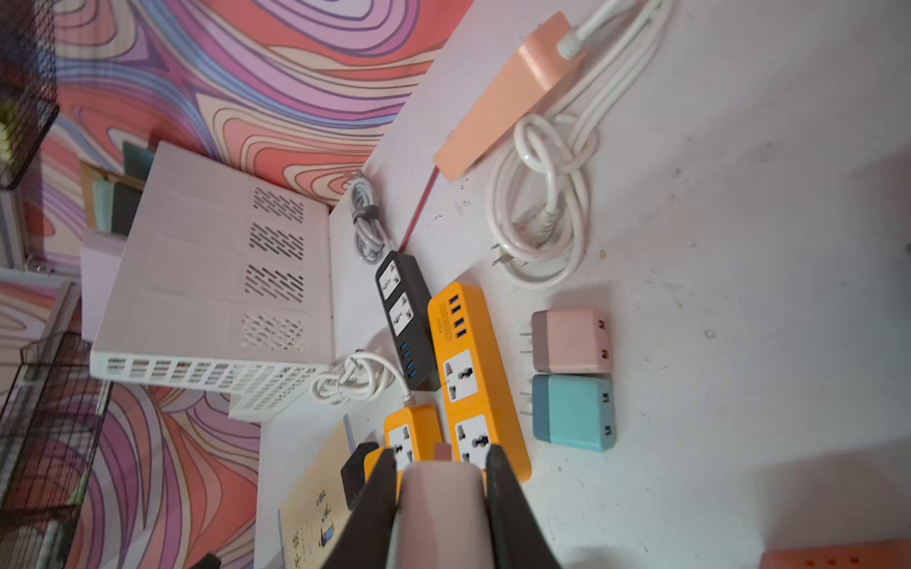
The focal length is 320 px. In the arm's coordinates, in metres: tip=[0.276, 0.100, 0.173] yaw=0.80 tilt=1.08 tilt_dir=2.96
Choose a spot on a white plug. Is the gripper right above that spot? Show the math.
White plug: pixel (438, 507)
Going straight down, the gripper lands at: (632, 439)
Offset right in the image ≈ 0.017 m (measured parallel to the ground, though from here the point appears left of the landing spot)
Offset up in the image ≈ -0.004 m
Image right, in the arm's axes = (cos(yaw), sin(yaw)) = (cos(0.80), sin(0.80)) = (0.697, 0.717)
Image up, in the arm's axes = (-sin(yaw), cos(yaw)) = (-0.717, 0.697)
Move = offset right × image right + offset up × image up = 0.017 × (0.697, 0.717) + (-0.004) × (-0.717, 0.697) = (0.015, 0.009) m
Goal = tip + move = (0.276, 0.100) + (0.015, 0.009) = (0.291, 0.109) m
Length of the move = √(0.015² + 0.009²) = 0.017 m
Lined up (within 0.02 m)? 0.017 < 0.02, so yes
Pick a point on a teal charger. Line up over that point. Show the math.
Teal charger: pixel (571, 412)
Going straight down, the gripper lands at: (632, 439)
Offset right in the image ≈ -0.026 m
Offset up in the image ≈ 0.015 m
Image right, in the arm's axes = (cos(yaw), sin(yaw)) = (cos(0.80), sin(0.80)) = (0.697, 0.717)
Image up, in the arm's axes = (-sin(yaw), cos(yaw)) = (-0.717, 0.697)
Move = offset right × image right + offset up × image up = -0.026 × (0.697, 0.717) + 0.015 × (-0.717, 0.697) = (-0.029, -0.008) m
Goal = tip + move = (0.276, 0.100) + (-0.029, -0.008) = (0.247, 0.092) m
Length of the move = √((-0.029)² + (-0.008)²) = 0.030 m
Lined up before moving (within 0.02 m)? 0.030 ≥ 0.02, so no
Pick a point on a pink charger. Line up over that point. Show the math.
Pink charger: pixel (569, 340)
Going straight down, the gripper lands at: (632, 439)
Offset right in the image ≈ -0.021 m
Offset up in the image ≈ 0.059 m
Image right, in the arm's axes = (cos(yaw), sin(yaw)) = (cos(0.80), sin(0.80)) = (0.697, 0.717)
Image up, in the arm's axes = (-sin(yaw), cos(yaw)) = (-0.717, 0.697)
Move = offset right × image right + offset up × image up = -0.021 × (0.697, 0.717) + 0.059 × (-0.717, 0.697) = (-0.057, 0.026) m
Goal = tip + move = (0.276, 0.100) + (-0.057, 0.026) = (0.219, 0.126) m
Length of the move = √((-0.057)² + 0.026²) = 0.063 m
Lined up before moving (within 0.02 m)? 0.063 ≥ 0.02, so no
